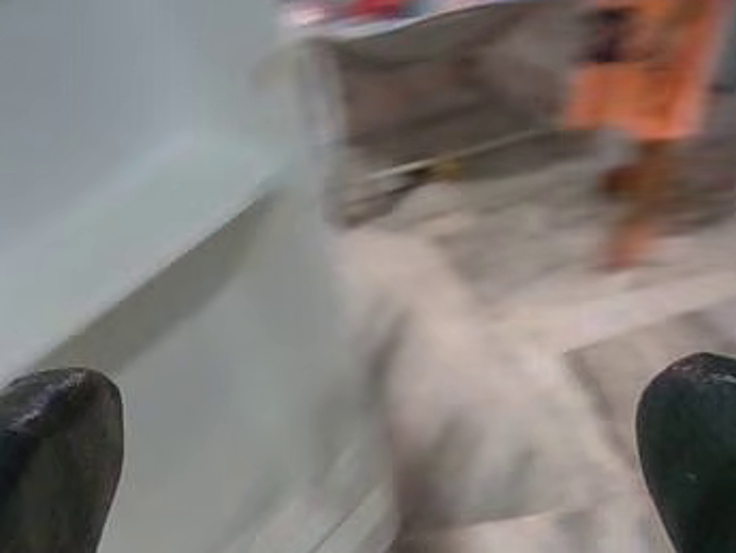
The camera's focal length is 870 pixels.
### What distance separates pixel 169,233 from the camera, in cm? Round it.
About 42cm from the camera.

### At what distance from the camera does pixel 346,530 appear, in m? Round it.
About 0.65m from the camera.

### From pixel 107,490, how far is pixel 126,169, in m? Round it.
roughly 0.36m

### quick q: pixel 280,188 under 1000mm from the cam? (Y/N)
Y

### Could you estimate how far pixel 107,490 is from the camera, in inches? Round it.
Roughly 4in from the viewpoint.

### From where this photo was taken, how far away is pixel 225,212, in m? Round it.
That's 0.43m.

